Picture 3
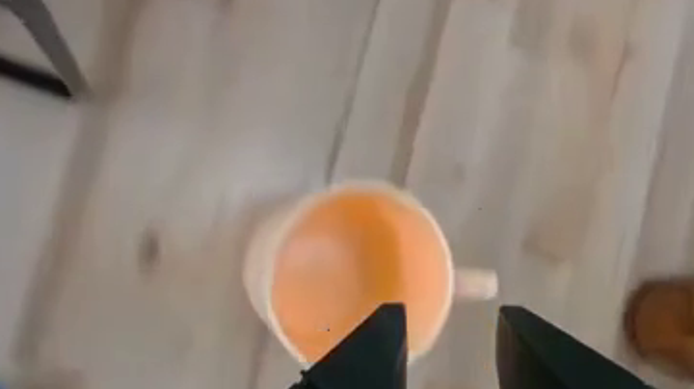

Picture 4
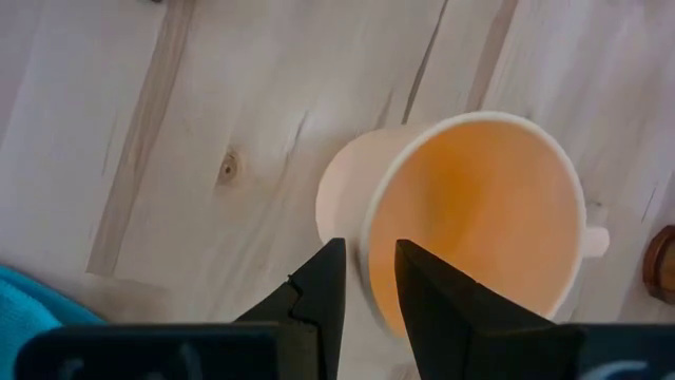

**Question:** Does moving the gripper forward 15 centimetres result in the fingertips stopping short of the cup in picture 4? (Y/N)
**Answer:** N

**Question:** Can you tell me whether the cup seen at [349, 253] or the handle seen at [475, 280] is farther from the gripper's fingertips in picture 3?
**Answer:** the cup

